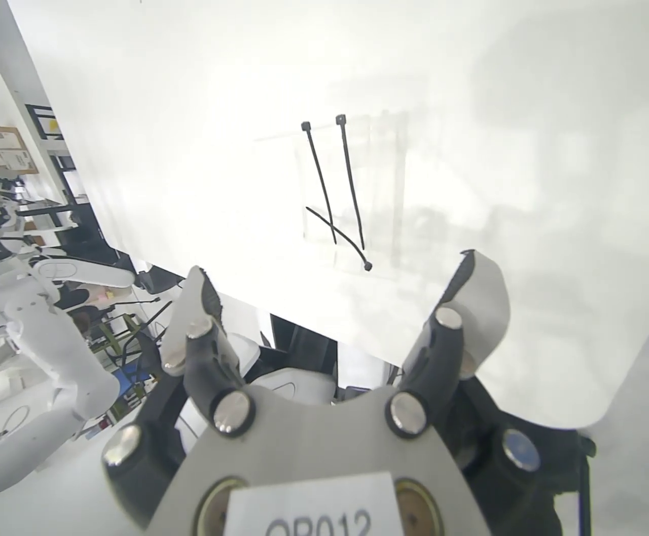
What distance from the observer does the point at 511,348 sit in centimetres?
16.0

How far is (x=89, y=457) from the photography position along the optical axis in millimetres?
369

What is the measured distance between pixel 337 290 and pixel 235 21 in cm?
25.1

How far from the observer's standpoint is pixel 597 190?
0.11 metres

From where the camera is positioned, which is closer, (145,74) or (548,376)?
(548,376)

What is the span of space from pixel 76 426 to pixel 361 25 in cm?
95.7

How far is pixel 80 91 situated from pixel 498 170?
2.124 feet

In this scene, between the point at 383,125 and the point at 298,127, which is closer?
the point at 383,125

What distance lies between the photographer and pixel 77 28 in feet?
1.07

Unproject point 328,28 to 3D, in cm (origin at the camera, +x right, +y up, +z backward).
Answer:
(0.0, 15.5, -15.4)

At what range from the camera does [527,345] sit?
154 mm

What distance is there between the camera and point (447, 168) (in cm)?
14.5

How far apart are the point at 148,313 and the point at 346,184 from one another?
4.14 meters

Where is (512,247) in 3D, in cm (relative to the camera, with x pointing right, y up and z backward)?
(11.3, 0.6, -14.1)

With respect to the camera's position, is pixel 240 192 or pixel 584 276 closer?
pixel 584 276

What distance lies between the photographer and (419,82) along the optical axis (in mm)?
138

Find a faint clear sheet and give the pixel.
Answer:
[400,167]

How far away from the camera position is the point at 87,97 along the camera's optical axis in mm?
390
